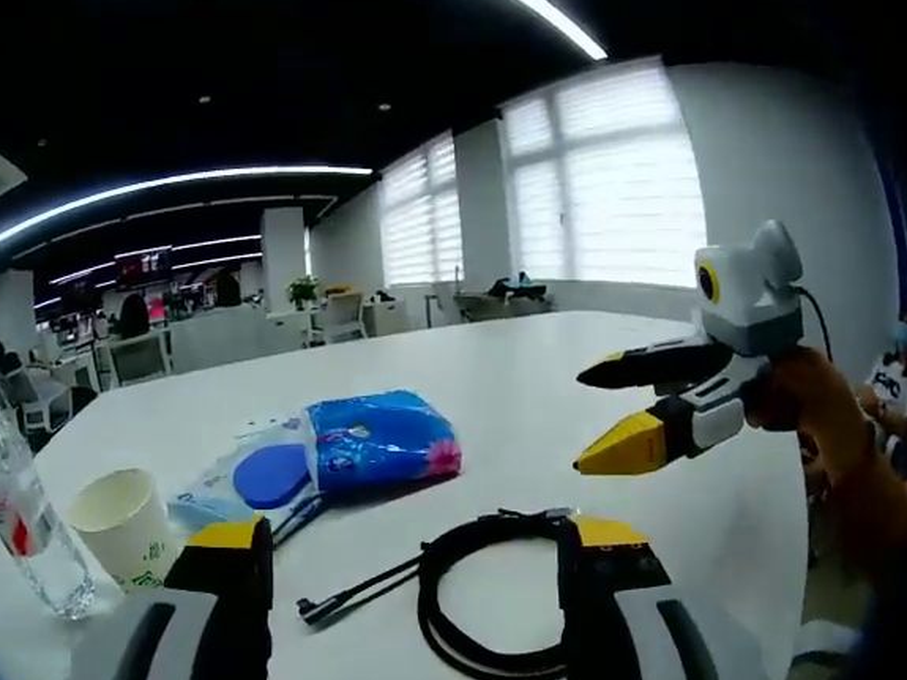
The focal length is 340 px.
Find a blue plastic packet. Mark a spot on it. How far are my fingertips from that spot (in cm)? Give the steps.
Where the fingertips would meet: at (418, 496), depth: about 12.4 cm
Blue plastic packet: at (385, 439), depth: about 29.1 cm
Ahead = object depth - fingertip depth = 29.1 - 12.4 = 16.7 cm
Right of the fingertips: about -3.2 cm
Down from the fingertips: about 1.3 cm
Distance = sqrt(ahead^2 + right^2 + down^2) = sqrt(16.7^2 + (-3.2)^2 + 1.3^2) = 17.1 cm
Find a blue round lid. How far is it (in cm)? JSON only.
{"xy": [268, 478], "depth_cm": 27.6}
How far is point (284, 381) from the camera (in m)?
0.674
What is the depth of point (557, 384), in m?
0.549
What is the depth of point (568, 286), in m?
2.371
